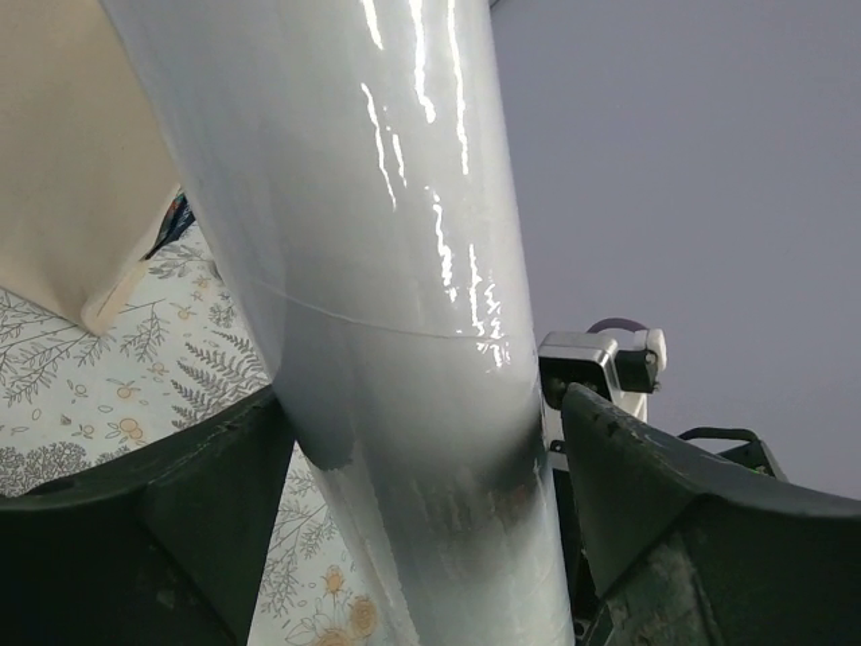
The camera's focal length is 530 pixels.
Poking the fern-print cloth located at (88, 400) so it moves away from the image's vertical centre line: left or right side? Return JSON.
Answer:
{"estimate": "right"}
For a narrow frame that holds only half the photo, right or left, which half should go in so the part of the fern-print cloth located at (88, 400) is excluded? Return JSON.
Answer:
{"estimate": "right"}
